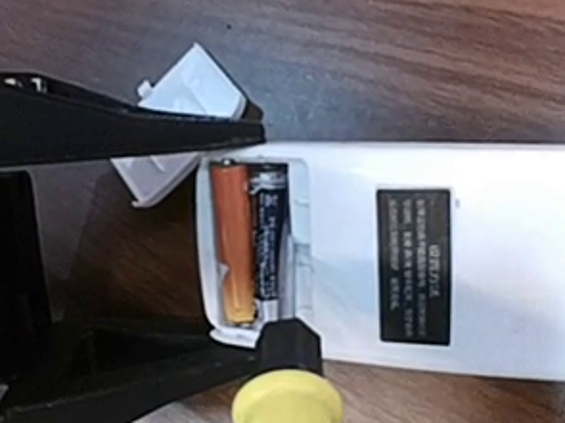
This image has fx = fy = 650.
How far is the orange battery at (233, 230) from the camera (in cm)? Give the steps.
True size: about 4.2 cm
Opposite edges: (228, 164), (242, 322)
Size in the image = sqrt((242 - 228)^2 + (322 - 164)^2) = 159 px
Depth = focal length * true size / size in the image = 650 * 4.2 / 159 = 17.2 cm
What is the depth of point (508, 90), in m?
0.17
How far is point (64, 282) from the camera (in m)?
0.22
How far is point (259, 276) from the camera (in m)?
0.16
